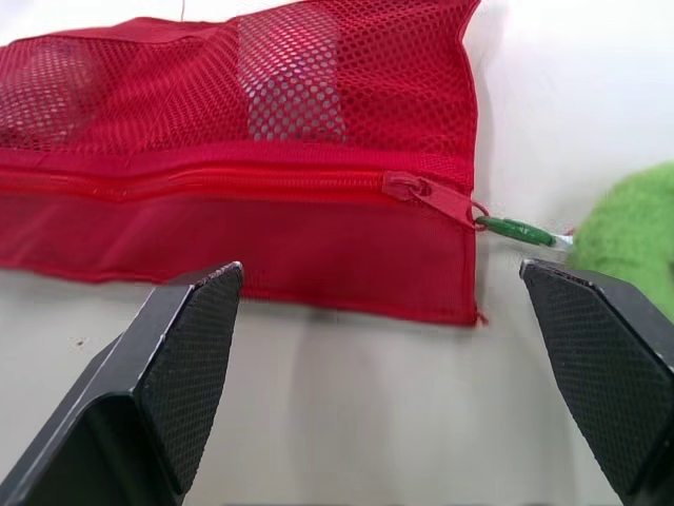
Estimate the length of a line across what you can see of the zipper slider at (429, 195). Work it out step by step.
True size ≈ 2.7 cm
Edge pixels: (384, 178), (471, 212)
Size in pixels = √((471 − 384)² + (212 − 178)²) = 93 px
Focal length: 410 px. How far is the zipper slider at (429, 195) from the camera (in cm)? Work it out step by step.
Distance from the camera = focal length × true size / size in pixels = 410 × 2.7 / 93 = 11.9 cm
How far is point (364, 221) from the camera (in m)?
0.124
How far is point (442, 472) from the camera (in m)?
0.094
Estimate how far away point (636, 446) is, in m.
0.063
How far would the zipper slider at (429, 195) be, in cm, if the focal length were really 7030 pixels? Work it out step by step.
Distance from the camera = focal length × true size / size in pixels = 7030 × 2.7 / 93 = 204.1 cm
